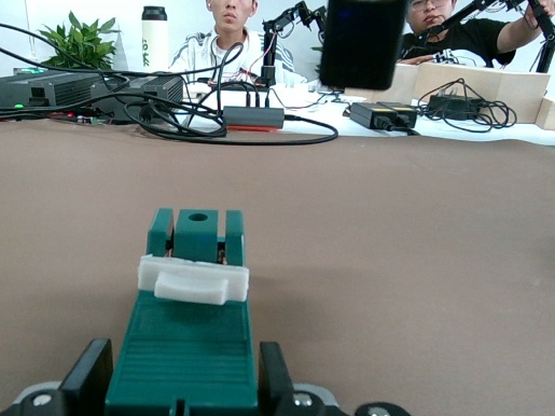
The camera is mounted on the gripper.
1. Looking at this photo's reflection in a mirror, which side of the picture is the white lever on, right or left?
right
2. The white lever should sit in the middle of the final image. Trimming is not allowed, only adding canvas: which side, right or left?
left
